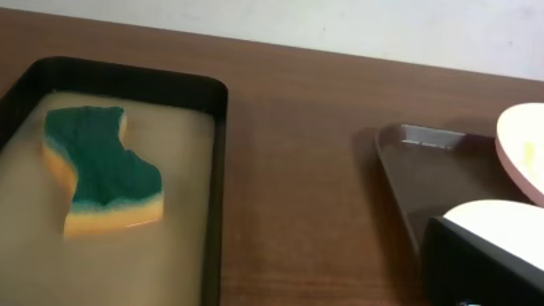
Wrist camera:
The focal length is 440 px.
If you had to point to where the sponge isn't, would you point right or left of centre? right
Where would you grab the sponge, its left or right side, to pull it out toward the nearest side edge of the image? left
